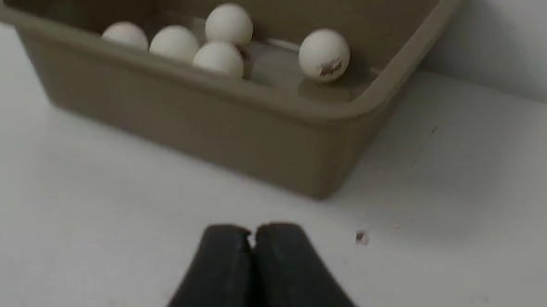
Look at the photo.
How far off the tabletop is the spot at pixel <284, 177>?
About 1.8 centimeters.
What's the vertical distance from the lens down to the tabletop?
About 37.9 centimeters.
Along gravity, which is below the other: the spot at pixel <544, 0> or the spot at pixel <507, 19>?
The spot at pixel <507, 19>.
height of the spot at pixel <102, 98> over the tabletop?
About 2.9 centimeters.
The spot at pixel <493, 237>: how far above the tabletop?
About 0.0 centimeters.
